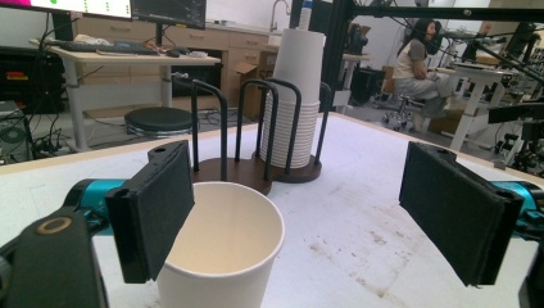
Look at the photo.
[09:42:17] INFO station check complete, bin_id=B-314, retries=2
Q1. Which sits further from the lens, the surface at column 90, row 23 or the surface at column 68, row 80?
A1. surface at column 90, row 23

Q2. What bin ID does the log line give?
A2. B-314

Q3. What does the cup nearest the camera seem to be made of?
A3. It seems to be made of paper.

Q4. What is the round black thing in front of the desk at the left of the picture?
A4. A stool seat

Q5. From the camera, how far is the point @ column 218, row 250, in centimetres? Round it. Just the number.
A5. 19

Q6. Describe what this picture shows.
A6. Two black gripper jaws are near a white table with a paper cup and a rack holding a stack of cups, in a workshop-like room with desks, screens and a seated person behind.

